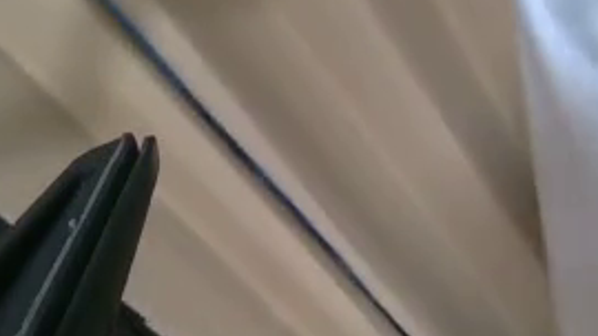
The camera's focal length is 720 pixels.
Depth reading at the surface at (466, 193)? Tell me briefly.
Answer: Maybe 90.9 cm.
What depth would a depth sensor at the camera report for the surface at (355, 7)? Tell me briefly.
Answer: 73.1 cm.
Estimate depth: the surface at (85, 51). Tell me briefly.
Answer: 71.7 cm or so.
